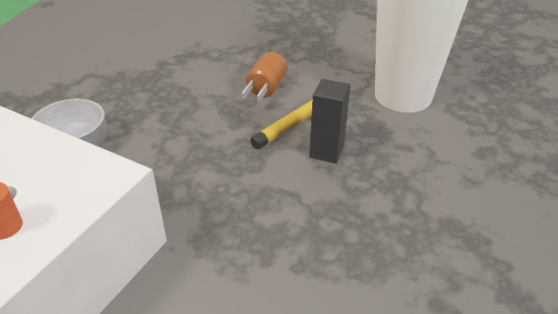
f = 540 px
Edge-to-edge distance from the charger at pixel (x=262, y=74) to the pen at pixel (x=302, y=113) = 2.6cm
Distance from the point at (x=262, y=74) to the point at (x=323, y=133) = 9.0cm
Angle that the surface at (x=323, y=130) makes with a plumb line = 0°
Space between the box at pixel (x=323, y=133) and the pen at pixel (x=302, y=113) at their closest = 2.2cm
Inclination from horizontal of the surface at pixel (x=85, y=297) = 90°
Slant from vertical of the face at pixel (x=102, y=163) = 90°
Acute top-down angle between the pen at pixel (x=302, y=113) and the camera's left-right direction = 46°
